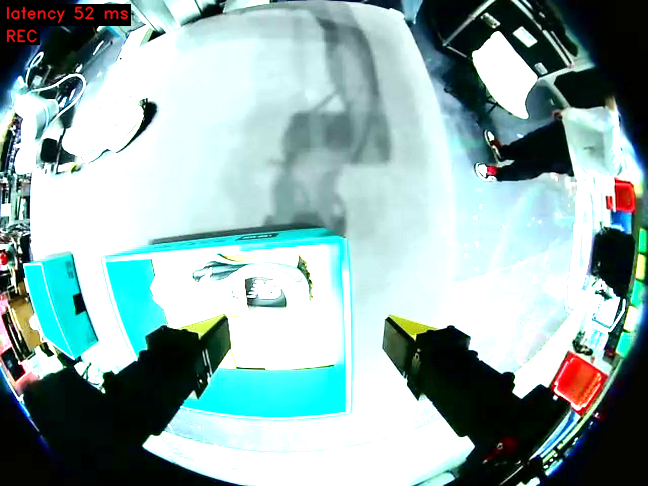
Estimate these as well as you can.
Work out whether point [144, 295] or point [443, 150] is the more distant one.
point [443, 150]
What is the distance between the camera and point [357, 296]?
approx. 39.2 cm
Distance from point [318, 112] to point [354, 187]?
approx. 15.6 cm
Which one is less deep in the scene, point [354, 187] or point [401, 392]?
point [354, 187]
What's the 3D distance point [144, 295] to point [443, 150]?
approx. 68.0 cm
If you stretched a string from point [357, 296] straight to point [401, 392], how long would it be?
approx. 148.2 cm
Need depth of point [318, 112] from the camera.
approx. 34.1 cm
